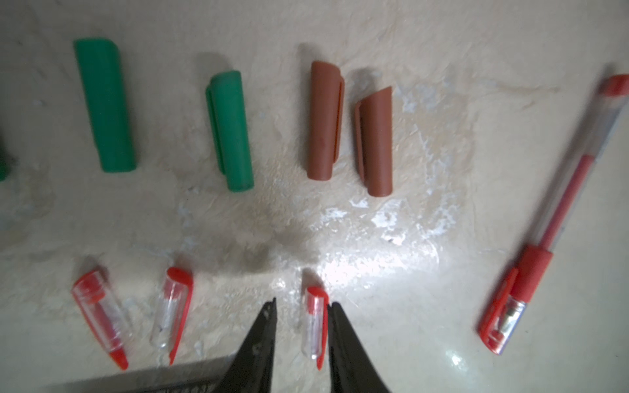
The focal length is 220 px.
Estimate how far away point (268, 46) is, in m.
0.084
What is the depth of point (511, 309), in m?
0.125
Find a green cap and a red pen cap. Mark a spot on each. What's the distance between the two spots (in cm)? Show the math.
Green cap: at (223, 92), depth ≈ 7.9 cm
Red pen cap: at (175, 295), depth ≈ 10.2 cm
Offset in the image plane ≈ 8.4 cm
Depth offset = 10.2 - 7.9 = 2.3 cm
Total distance = √(offset in the image plane² + depth offset²) = √(8.4² + 2.3²) = 8.7 cm
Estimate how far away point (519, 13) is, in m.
0.092
